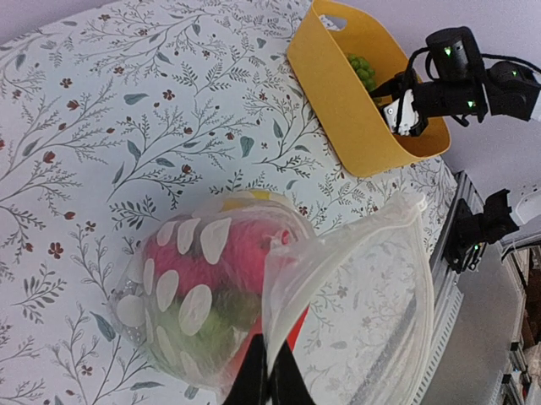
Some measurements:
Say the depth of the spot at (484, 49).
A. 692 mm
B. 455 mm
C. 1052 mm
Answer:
B.
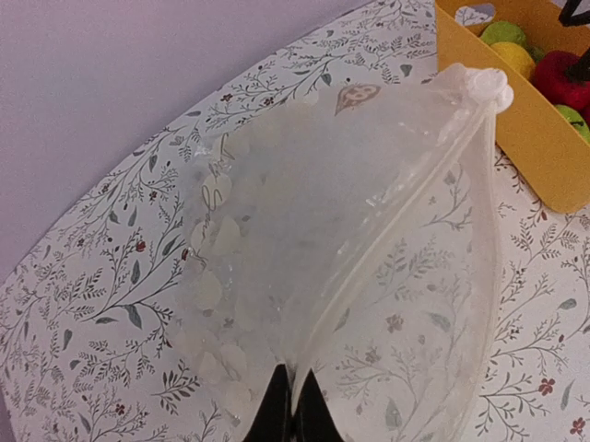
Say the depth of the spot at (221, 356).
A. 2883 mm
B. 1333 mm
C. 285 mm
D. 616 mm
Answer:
C.
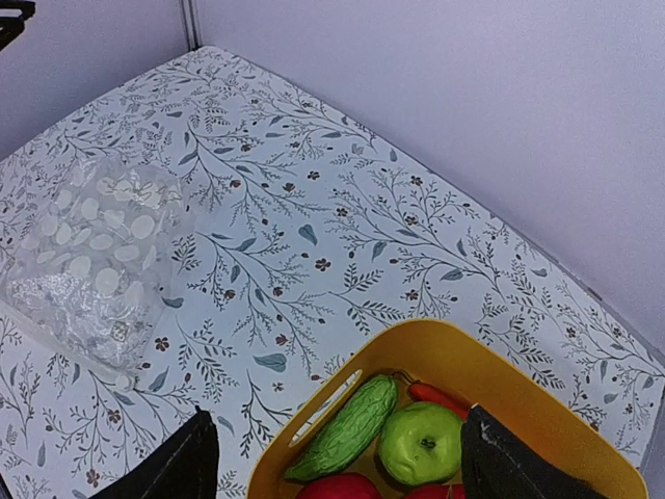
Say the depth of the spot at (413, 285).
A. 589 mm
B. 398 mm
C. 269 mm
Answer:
B.
